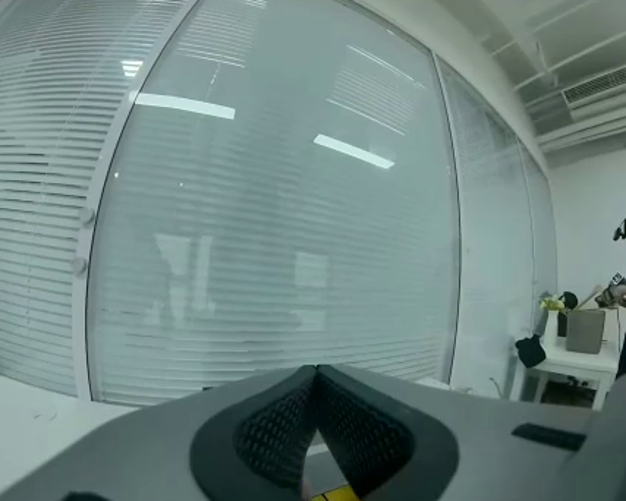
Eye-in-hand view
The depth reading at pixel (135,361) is 34 cm.
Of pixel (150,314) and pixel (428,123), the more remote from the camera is pixel (428,123).
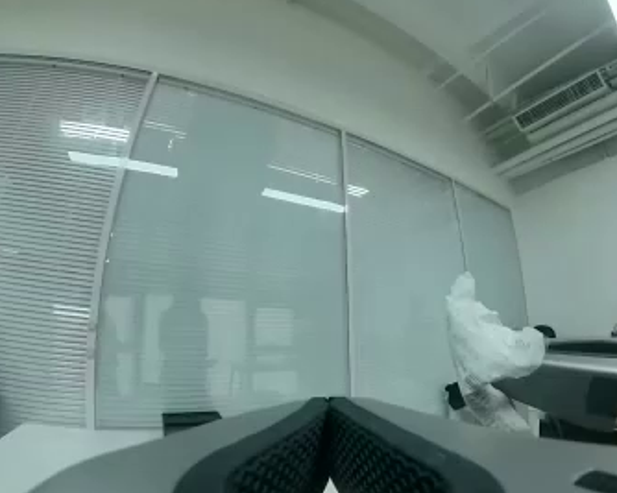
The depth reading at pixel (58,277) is 81 cm.
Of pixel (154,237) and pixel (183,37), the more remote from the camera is pixel (183,37).
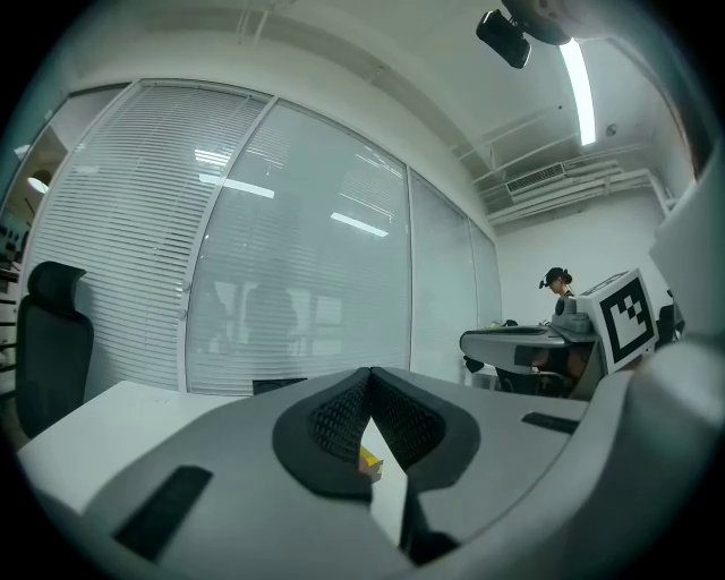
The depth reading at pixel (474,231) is 188 cm.
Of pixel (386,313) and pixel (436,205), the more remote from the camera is pixel (436,205).
